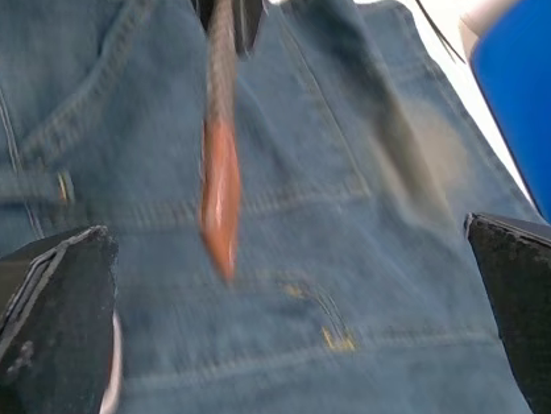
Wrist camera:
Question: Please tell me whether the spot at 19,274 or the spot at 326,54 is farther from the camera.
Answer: The spot at 326,54

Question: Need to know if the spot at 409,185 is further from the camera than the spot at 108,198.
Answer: Yep

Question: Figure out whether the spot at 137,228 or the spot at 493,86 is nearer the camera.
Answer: The spot at 137,228

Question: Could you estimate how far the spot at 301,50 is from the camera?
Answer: 365 mm

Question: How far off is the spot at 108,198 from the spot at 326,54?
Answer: 210 mm

